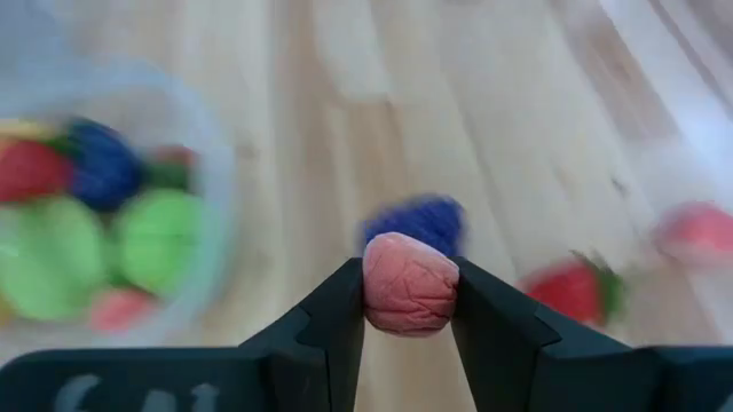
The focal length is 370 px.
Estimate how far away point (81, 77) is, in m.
0.22
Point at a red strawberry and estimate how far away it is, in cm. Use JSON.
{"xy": [34, 169], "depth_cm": 17.9}
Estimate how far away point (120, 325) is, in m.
0.17
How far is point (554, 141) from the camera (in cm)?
23.8
